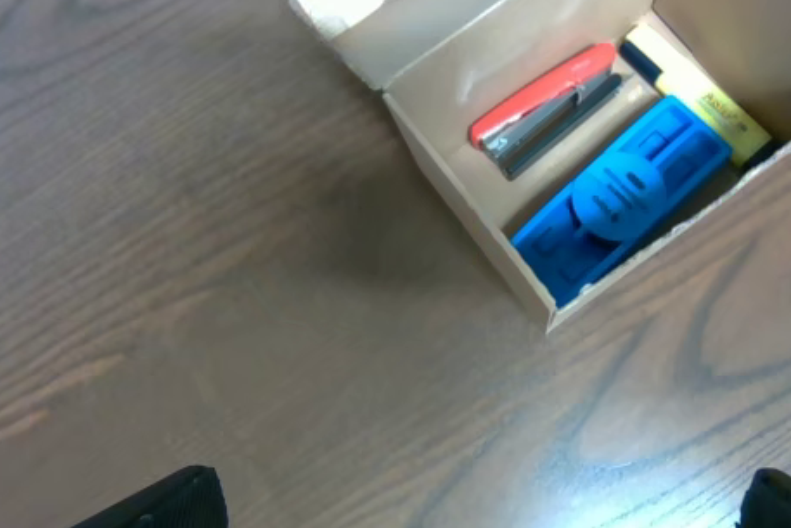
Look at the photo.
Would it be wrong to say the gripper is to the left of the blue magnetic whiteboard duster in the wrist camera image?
no

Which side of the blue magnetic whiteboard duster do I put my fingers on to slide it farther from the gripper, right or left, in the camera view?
left

